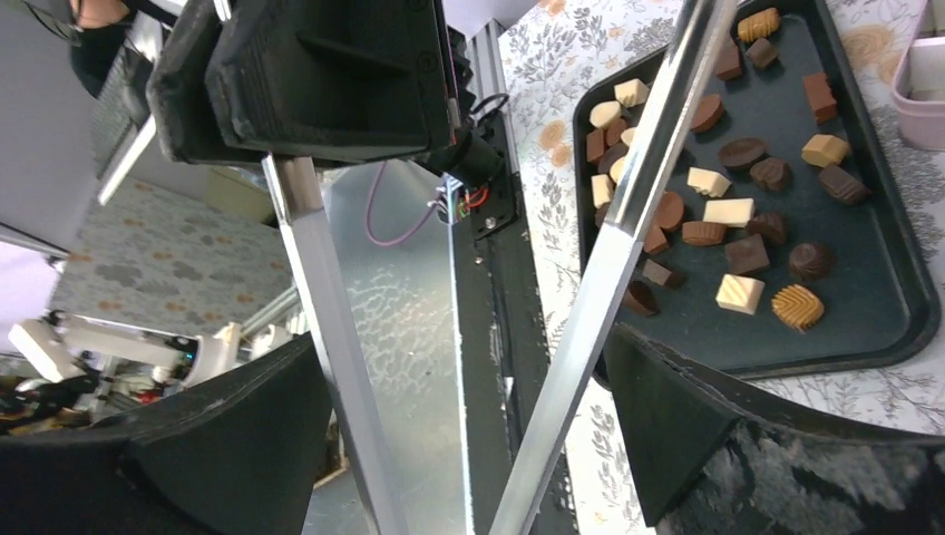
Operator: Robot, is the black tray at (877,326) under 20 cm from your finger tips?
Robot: No
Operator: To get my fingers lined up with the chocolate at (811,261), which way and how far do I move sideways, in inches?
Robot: 9.4 to the right
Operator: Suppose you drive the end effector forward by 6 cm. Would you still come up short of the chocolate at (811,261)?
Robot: Yes
